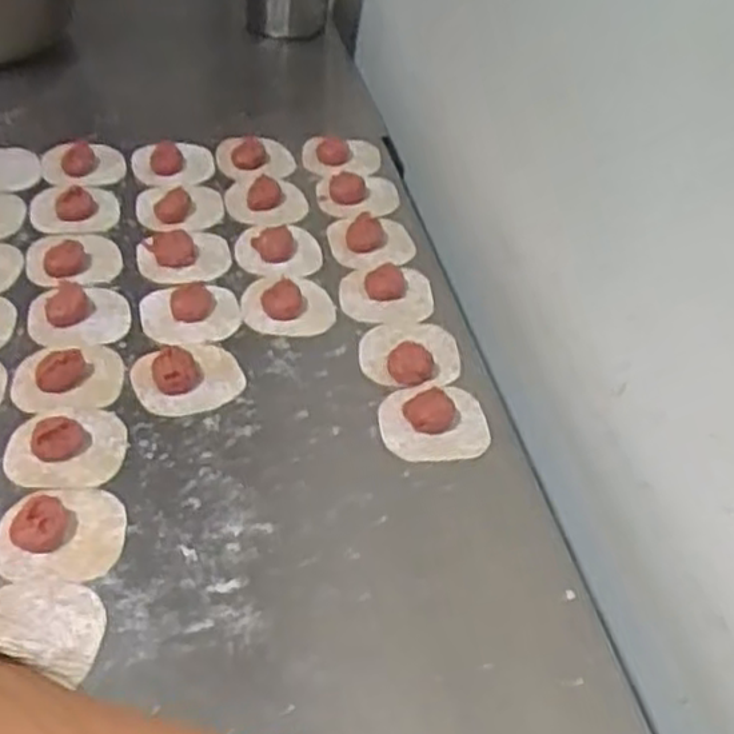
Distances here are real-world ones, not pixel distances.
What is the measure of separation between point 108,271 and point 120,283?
0.075 feet

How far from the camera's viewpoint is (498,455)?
0.677 meters

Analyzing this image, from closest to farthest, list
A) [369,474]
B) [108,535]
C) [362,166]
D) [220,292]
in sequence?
[108,535] < [369,474] < [220,292] < [362,166]

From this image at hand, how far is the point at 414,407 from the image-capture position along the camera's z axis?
2.300 ft

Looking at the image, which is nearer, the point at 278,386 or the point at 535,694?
the point at 535,694

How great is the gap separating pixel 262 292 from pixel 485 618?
35.4 centimetres

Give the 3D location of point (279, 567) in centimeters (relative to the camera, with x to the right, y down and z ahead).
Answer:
(-5.7, 13.2, 59.4)

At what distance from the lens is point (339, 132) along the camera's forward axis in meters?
1.041

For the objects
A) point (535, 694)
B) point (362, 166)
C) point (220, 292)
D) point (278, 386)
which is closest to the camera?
point (535, 694)

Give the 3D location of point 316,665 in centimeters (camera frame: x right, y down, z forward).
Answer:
(-3.0, 17.9, 54.1)

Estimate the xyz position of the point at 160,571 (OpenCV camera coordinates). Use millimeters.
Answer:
(-134, 133, 582)

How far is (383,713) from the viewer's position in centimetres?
52.2

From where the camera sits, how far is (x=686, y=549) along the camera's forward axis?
0.581 m

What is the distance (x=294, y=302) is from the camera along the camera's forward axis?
796mm

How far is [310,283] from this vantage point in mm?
820

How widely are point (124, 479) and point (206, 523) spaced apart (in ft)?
0.233

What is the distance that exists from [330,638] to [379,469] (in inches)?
5.87

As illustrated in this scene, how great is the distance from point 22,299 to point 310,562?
1.220 feet

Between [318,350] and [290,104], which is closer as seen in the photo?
[318,350]

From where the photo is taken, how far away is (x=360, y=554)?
60.6cm

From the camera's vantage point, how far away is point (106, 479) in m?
0.635

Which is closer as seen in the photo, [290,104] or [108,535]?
[108,535]

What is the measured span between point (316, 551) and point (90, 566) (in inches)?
5.83
